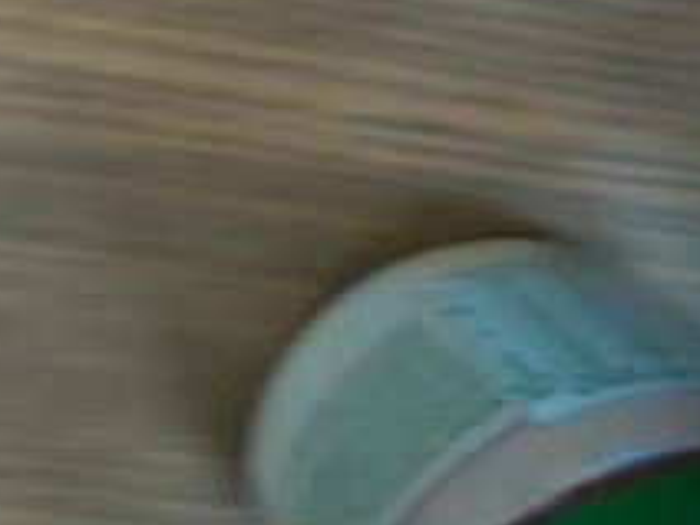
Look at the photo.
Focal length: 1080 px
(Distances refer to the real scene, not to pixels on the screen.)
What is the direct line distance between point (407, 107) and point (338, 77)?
11 mm

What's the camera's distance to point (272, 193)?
152 mm

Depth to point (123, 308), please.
152 mm

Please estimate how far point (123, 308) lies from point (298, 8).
48 mm

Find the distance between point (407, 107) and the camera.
152 mm

